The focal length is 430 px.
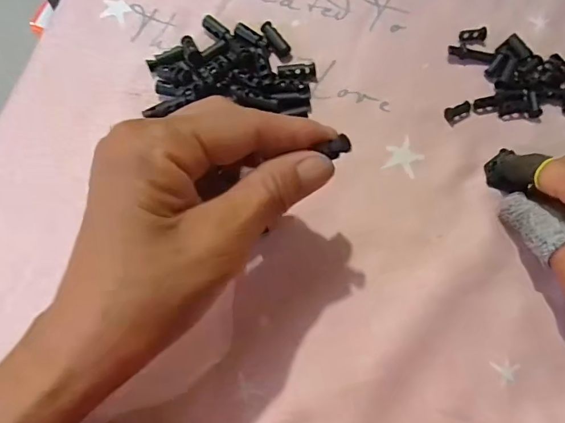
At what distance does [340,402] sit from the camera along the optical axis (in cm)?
22.1

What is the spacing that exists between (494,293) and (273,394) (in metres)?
0.13

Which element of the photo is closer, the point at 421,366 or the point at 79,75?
the point at 421,366

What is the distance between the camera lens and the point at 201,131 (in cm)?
15.9

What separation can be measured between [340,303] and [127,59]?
0.20 meters

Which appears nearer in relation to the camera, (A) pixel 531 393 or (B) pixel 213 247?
(B) pixel 213 247

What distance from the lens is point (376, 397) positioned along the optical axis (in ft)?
0.73

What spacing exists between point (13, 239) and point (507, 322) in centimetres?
28.3

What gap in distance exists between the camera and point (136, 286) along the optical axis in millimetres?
143

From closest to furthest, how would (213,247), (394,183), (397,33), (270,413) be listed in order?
(213,247) < (270,413) < (394,183) < (397,33)

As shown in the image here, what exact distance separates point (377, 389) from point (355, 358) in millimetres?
19

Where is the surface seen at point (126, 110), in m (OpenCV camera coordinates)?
(-0.098, -0.063, 0.271)

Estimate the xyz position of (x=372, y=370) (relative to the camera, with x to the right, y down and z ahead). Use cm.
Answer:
(4.7, 8.3, 22.6)

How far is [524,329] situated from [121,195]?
215 millimetres

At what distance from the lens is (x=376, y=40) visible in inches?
11.24

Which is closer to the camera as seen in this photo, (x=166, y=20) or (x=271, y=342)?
(x=271, y=342)

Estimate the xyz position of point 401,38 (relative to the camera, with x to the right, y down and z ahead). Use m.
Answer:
(0.078, -0.114, 0.285)

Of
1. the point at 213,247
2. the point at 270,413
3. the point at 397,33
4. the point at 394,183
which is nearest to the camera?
the point at 213,247

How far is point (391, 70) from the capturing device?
0.918ft

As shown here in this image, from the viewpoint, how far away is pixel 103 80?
0.28 meters

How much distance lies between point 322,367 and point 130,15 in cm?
25.2

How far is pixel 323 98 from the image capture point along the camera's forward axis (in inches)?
10.76

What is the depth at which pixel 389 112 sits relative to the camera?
0.27 m
